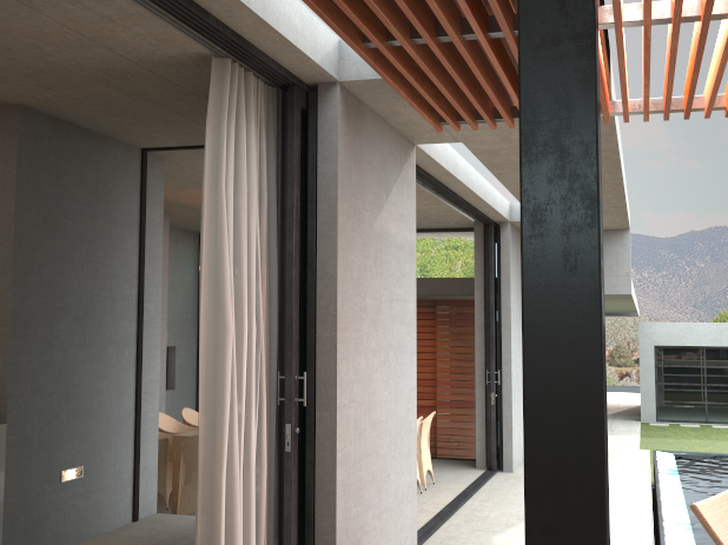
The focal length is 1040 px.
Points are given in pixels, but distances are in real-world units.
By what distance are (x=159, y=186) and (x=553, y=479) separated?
23.8 feet

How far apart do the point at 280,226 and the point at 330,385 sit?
0.96m

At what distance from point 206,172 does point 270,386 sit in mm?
1337

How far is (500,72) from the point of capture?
16.6 feet

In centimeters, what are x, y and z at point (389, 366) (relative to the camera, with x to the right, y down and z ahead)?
(17, 64, 717)

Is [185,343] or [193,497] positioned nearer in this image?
[193,497]

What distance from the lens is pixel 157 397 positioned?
8.54 meters

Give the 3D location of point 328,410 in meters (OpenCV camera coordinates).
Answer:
(-0.21, 0.78, 5.93)

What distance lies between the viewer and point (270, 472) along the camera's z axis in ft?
19.3

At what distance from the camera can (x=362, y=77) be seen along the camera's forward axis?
598cm

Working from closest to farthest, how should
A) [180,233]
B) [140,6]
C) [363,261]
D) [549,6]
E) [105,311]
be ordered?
[549,6]
[140,6]
[363,261]
[105,311]
[180,233]

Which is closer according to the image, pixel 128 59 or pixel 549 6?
pixel 549 6

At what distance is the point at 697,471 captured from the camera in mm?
14383

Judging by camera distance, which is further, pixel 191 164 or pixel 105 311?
pixel 191 164

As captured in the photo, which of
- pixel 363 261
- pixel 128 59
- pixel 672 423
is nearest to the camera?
pixel 128 59

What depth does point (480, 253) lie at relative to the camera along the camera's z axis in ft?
46.2

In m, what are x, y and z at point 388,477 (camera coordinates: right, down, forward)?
(0.16, 1.37, 7.10)

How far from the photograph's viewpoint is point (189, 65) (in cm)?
561

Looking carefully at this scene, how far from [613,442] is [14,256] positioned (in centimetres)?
1947

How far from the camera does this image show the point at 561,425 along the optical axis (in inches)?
65.9

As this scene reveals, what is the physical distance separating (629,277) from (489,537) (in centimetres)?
646

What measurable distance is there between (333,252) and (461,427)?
509 inches

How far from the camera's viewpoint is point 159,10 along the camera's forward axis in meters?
4.61
